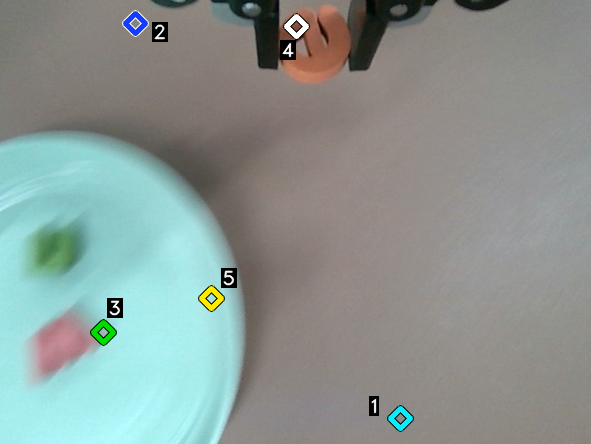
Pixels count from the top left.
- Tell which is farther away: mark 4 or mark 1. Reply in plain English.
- Between mark 4 and mark 1, the greater distance from the camera belongs to mark 1.
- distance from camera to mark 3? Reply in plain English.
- The camera is separated from mark 3 by 22 centimetres.
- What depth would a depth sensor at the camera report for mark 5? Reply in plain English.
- From where the picture was taken, mark 5 is about 21 centimetres away.
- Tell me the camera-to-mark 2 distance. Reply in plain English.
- The camera sees mark 2 at a depth of 25 centimetres.
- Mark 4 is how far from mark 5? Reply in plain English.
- The distance separating mark 5 and mark 4 is roughly 13 centimetres.
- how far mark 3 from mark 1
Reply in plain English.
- The 3D distance between mark 3 and mark 1 comes to 15 centimetres.
